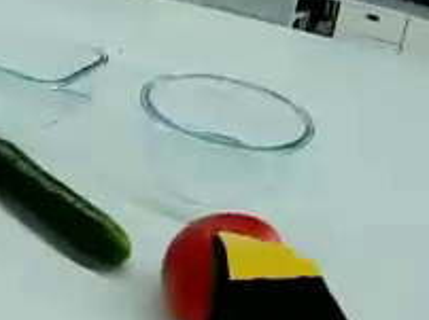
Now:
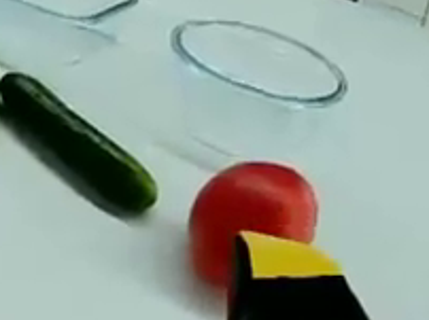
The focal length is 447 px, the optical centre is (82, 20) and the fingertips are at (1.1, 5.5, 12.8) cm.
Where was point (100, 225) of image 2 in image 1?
[79, 280]
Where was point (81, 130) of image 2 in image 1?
[56, 190]
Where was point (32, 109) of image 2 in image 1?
[10, 172]
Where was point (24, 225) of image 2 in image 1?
[7, 283]
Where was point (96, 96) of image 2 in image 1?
[71, 158]
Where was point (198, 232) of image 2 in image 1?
[172, 280]
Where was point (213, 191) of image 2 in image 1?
[184, 241]
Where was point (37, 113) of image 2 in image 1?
[14, 176]
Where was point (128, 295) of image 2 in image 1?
out of view
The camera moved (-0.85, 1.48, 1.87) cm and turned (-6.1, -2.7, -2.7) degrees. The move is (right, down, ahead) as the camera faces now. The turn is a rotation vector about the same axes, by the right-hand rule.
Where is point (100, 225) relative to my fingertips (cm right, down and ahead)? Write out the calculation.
In image 1: (79, 280)
Lens distortion: too large to triangulate
Depth by eye ~ 24.8 cm
Right of the camera ~ 1.1 cm
Down from the camera ~ 12.4 cm
From the fingertips = (right, down, depth) - fingertips = (1.1, 12.4, 24.8) - (1.1, 5.5, 12.8) = (0.0, 6.9, 12.0) cm
Between the fingers? no
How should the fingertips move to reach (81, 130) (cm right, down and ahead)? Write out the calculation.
In image 1: (56, 190)
Lens distortion: too large to triangulate
Depth by eye ~ 29.4 cm
Right of the camera ~ 0.0 cm
Down from the camera ~ 7.4 cm
From the fingertips = (right, down, depth) - fingertips = (0.0, 7.4, 29.4) - (1.1, 5.5, 12.8) = (-1.1, 1.9, 16.6) cm
Between the fingers? no
